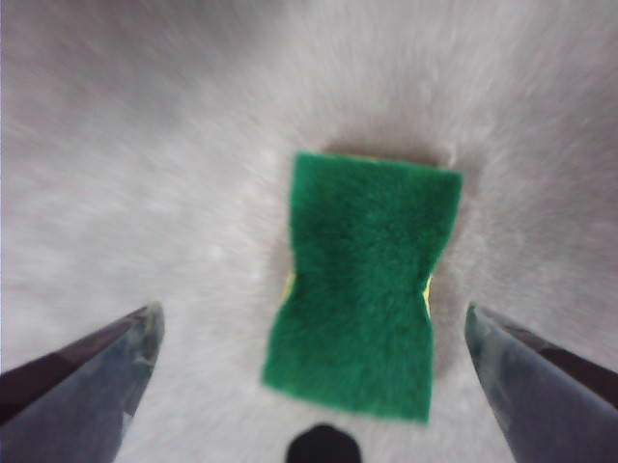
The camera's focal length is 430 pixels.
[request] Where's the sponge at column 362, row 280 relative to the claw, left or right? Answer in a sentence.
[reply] In the photo, the sponge at column 362, row 280 is found to the right of the gripper.
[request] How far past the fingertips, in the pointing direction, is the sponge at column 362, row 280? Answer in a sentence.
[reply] Looking down the gripper's axis, the fingertips are behind the sponge at column 362, row 280 by 37 mm.
